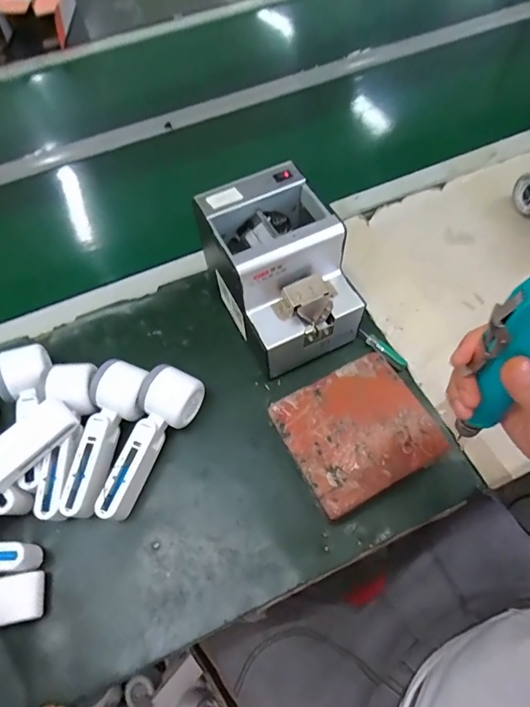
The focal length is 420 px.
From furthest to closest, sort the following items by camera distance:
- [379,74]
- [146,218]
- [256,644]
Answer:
[379,74] → [146,218] → [256,644]

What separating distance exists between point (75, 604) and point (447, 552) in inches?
17.60

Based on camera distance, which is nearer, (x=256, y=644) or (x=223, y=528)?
(x=223, y=528)

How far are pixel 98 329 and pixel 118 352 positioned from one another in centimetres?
4.4

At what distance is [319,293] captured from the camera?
452 millimetres

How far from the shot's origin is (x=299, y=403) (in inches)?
17.98

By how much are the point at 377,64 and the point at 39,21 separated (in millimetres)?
756

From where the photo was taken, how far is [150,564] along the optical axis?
16.81 inches

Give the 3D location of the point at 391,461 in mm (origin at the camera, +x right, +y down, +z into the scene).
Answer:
(127, 108, 424)

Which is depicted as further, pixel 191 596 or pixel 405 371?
pixel 405 371

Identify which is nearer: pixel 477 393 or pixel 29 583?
pixel 477 393

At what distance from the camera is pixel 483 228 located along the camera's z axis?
0.634 metres

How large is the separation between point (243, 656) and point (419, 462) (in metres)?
0.301

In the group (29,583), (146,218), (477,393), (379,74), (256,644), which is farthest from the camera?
(379,74)

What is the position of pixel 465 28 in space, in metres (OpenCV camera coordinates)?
(0.456, -0.741, 0.964)

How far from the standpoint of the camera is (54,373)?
477mm

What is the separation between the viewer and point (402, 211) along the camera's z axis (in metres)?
0.629

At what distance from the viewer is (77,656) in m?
0.387

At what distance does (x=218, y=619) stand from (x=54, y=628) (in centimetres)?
15.4

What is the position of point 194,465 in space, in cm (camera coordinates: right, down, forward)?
(-7.8, 12.4, 47.2)

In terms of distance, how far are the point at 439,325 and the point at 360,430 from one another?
0.201 meters

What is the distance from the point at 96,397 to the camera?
0.472m

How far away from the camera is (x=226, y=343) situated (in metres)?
0.540
